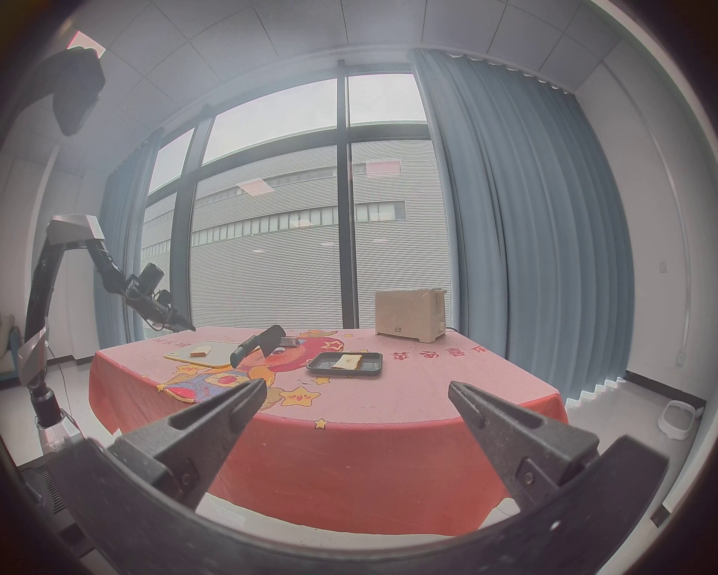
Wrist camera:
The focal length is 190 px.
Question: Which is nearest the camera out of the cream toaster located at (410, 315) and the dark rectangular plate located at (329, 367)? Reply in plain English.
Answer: It's the dark rectangular plate.

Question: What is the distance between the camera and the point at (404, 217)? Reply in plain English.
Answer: Roughly 44 inches.

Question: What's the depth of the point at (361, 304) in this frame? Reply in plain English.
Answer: The depth is 45 inches.

